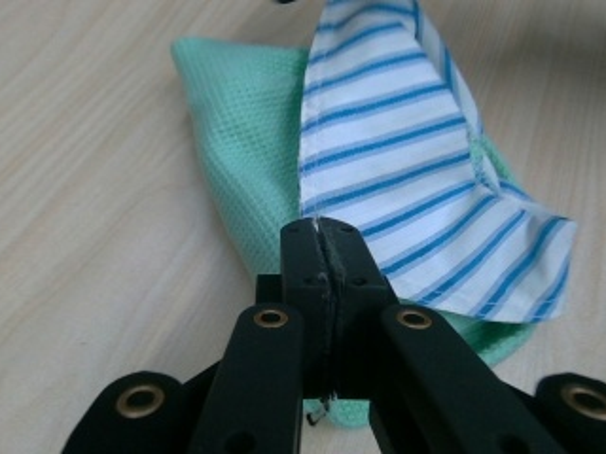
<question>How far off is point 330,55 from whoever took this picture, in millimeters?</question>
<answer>178 mm</answer>
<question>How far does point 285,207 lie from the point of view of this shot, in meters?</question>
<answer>0.145 m</answer>
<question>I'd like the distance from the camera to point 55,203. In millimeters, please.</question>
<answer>167 mm</answer>
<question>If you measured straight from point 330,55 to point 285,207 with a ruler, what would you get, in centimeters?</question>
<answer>7.7 cm</answer>
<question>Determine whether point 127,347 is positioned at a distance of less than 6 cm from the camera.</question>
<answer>No</answer>
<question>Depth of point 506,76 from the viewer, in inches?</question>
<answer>9.2 in</answer>
